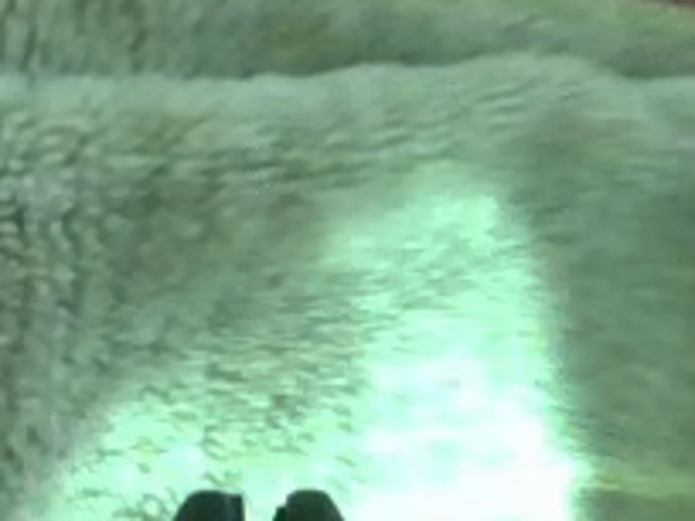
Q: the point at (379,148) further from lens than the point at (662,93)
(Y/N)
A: N
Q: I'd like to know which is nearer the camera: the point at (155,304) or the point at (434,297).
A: the point at (155,304)
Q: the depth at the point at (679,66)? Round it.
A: 0.16 m
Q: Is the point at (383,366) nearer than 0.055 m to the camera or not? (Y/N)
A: N
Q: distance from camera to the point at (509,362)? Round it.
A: 0.14 m
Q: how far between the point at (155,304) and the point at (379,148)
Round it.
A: 0.03 m
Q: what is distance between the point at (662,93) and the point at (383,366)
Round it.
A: 0.05 m
